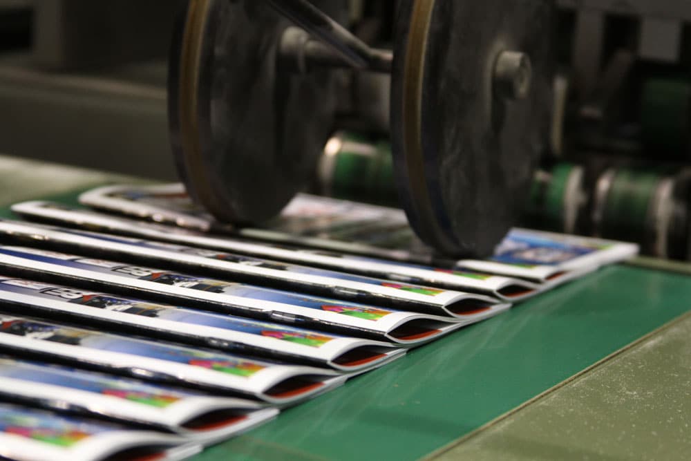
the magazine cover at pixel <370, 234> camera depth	0.816 metres
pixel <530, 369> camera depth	0.656 metres
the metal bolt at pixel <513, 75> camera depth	0.739 metres
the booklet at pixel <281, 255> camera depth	0.748 metres
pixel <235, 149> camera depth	0.769 metres
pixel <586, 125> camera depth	1.035 metres
